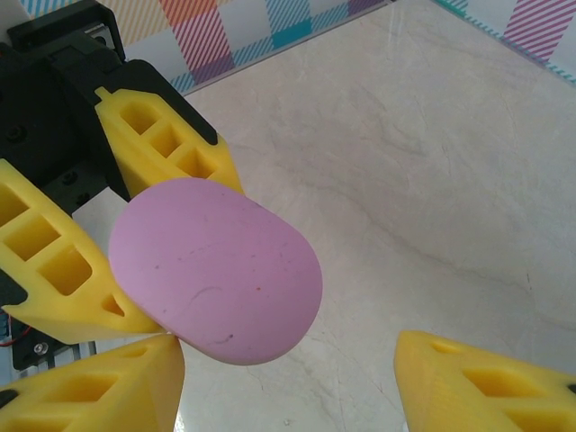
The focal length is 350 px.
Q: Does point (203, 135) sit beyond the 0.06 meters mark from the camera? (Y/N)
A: Y.
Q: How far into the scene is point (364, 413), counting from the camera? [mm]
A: 325 millimeters.
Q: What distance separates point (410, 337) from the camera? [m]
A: 0.083 meters.
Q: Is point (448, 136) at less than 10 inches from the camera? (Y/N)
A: N.
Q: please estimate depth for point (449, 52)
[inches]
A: 22.2 inches.
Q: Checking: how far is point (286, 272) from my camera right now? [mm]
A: 91 millimeters.
